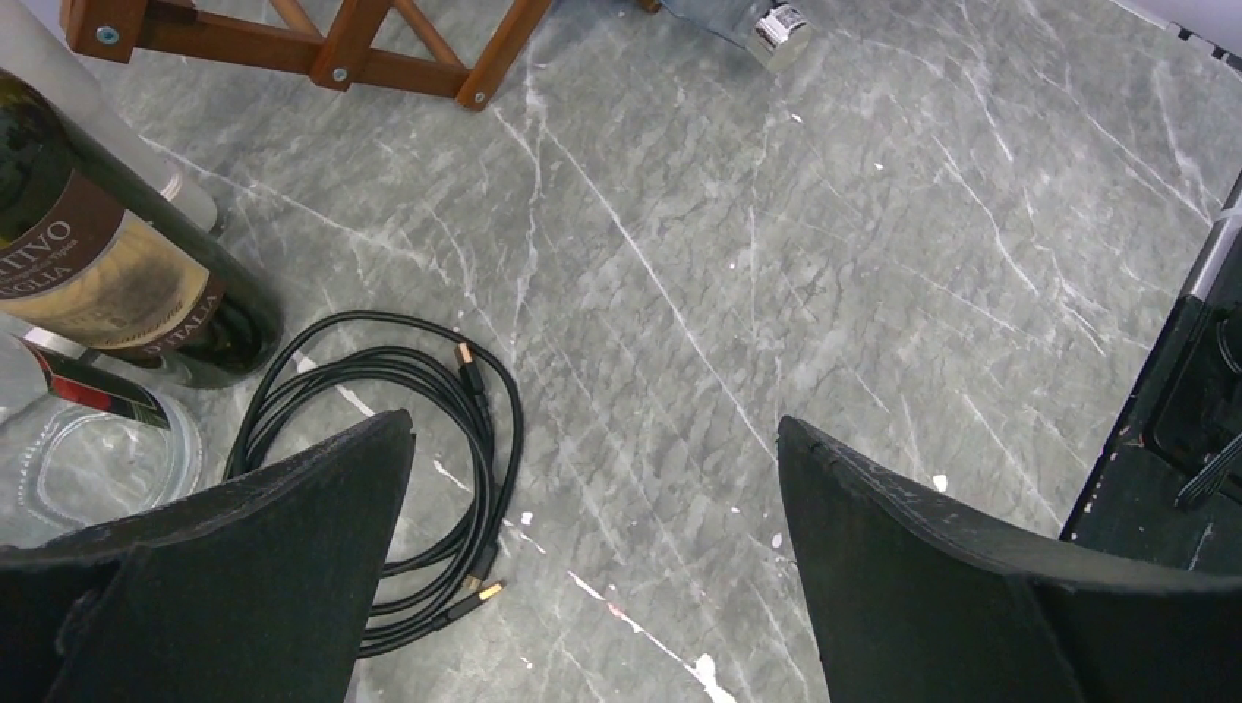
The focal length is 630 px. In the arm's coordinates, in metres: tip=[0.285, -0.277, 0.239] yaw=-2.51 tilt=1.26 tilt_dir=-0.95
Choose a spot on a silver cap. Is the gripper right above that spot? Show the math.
Silver cap: at (782, 32)
Going straight down, the gripper lands at: (592, 528)
Gap right in the image ≈ 0.104 m
Gap up in the image ≈ 0.274 m
Image right, in the arm's axes = (cos(yaw), sin(yaw)) = (cos(-2.51), sin(-2.51)) = (-0.807, -0.590)
Image up, in the arm's axes = (-sin(yaw), cos(yaw)) = (0.590, -0.807)
Move = gap right × image right + gap up × image up = 0.104 × (-0.807, -0.590) + 0.274 × (0.590, -0.807) = (0.078, -0.282) m
Goal = tip + move = (0.285, -0.277) + (0.078, -0.282) = (0.363, -0.559) m
Length of the move = √(0.078² + (-0.282)²) = 0.293 m
Lined up (within 0.02 m)? 0.293 ≥ 0.02, so no
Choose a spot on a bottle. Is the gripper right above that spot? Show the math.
Bottle: at (117, 279)
Going straight down, the gripper lands at: (592, 528)
Gap right in the image ≈ -0.193 m
Gap up in the image ≈ 0.080 m
Image right, in the arm's axes = (cos(yaw), sin(yaw)) = (cos(-2.51), sin(-2.51)) = (-0.807, -0.590)
Image up, in the arm's axes = (-sin(yaw), cos(yaw)) = (0.590, -0.807)
Move = gap right × image right + gap up × image up = -0.193 × (-0.807, -0.590) + 0.080 × (0.590, -0.807) = (0.203, 0.049) m
Goal = tip + move = (0.285, -0.277) + (0.203, 0.049) = (0.488, -0.228) m
Length of the move = √(0.203² + 0.049²) = 0.209 m
Lined up (within 0.02 m)? 0.209 ≥ 0.02, so no
